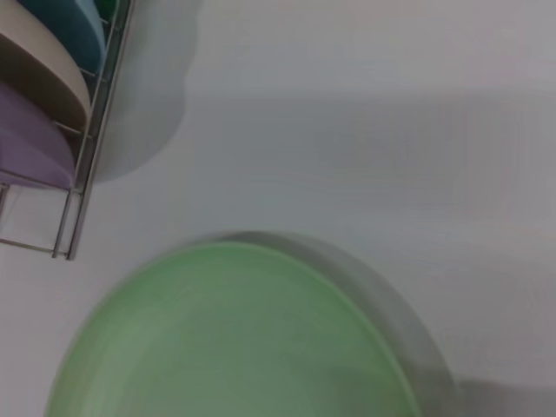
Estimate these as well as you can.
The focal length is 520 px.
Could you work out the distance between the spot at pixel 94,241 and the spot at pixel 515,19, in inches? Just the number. 9.7
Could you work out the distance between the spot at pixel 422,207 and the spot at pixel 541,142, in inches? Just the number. 2.0
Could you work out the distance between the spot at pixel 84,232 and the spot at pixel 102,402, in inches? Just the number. 3.9
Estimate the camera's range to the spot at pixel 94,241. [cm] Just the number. 31.0
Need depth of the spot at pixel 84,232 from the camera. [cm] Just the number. 31.6
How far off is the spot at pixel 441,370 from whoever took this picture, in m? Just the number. 0.201
